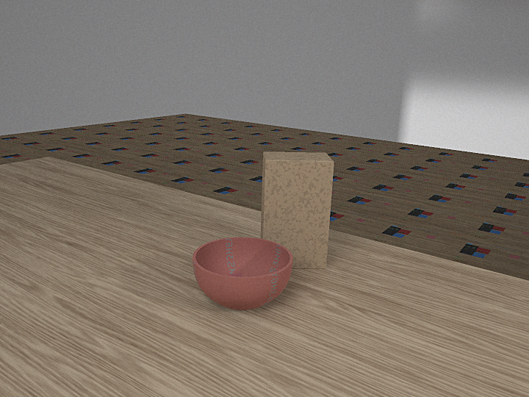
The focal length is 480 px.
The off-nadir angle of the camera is 73 degrees.
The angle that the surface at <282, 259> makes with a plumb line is 7 degrees.
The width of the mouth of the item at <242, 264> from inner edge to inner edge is 0.087m.
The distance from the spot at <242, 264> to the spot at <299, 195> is 0.091m.
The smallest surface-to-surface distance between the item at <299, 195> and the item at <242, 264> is 0.017m.
